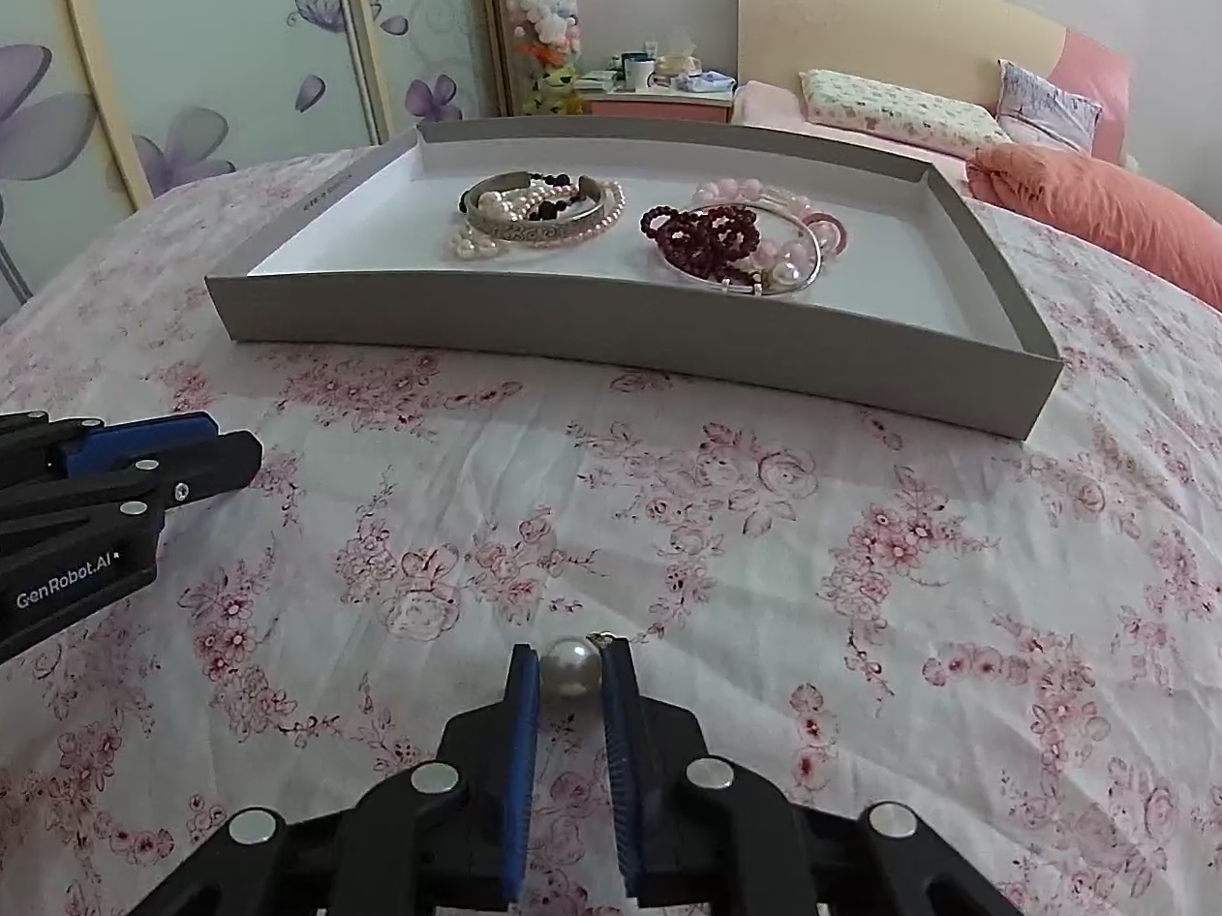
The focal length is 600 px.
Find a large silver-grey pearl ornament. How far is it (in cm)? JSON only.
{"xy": [569, 671], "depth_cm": 11.9}
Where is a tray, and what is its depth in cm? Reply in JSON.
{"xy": [935, 300], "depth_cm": 21.2}
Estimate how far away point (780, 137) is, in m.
0.273
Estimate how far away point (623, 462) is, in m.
0.165
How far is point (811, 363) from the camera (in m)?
0.165
